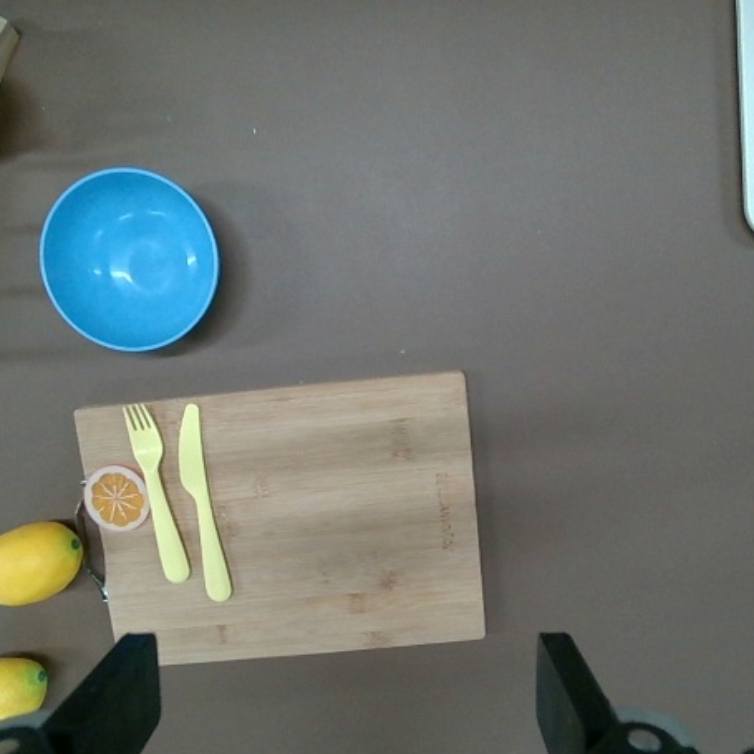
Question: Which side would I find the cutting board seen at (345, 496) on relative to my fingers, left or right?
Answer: left

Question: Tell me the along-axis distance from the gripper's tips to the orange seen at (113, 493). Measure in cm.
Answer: 37.7cm

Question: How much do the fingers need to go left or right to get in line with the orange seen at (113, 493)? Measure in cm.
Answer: 22.5cm left

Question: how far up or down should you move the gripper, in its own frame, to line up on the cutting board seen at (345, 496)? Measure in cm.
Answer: 4.9cm down

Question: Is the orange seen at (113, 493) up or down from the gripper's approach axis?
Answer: down

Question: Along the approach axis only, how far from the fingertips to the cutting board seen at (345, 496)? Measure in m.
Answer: 0.379m

